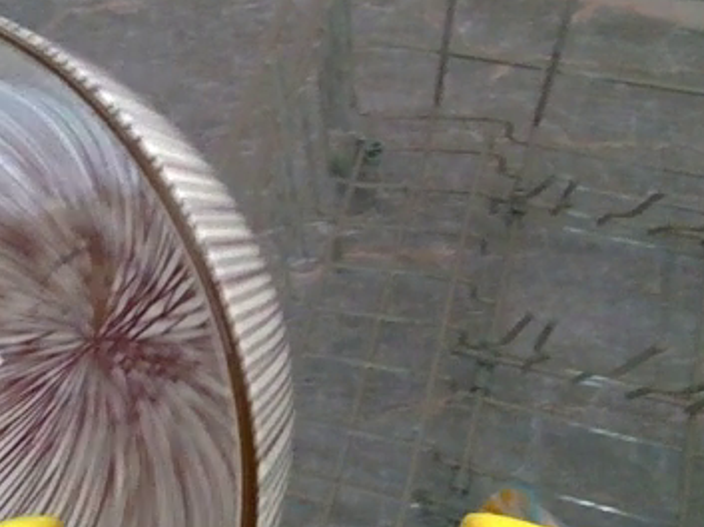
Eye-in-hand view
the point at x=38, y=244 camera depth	0.146 m.
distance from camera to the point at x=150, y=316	0.144 m.
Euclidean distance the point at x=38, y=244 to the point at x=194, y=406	0.044 m.
